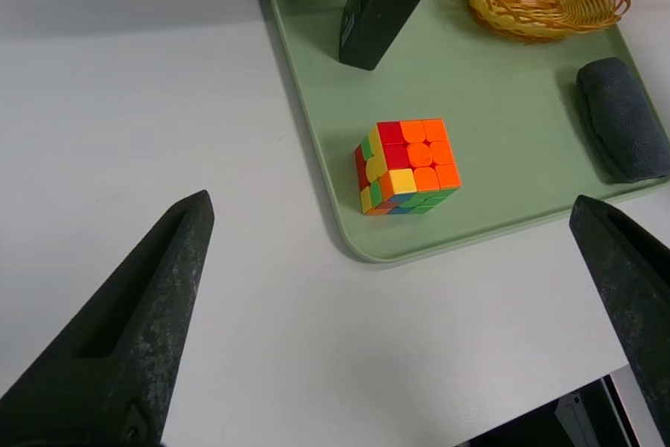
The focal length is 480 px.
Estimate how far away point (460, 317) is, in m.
0.382
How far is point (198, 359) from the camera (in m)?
0.316
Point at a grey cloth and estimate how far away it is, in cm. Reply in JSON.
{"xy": [631, 141], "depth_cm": 44.0}
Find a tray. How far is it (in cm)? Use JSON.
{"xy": [458, 74], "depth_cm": 45.0}
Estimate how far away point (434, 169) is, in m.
0.344
